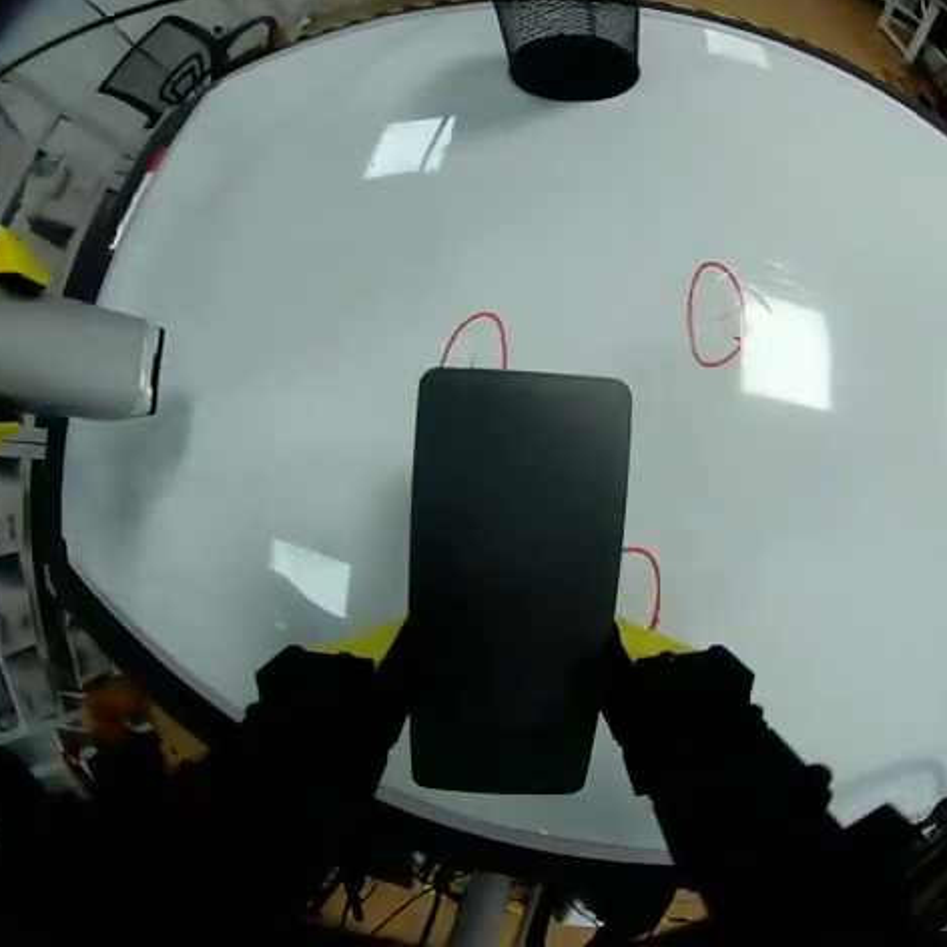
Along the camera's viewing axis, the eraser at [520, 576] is 4 in out.
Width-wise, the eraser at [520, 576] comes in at 2 in.
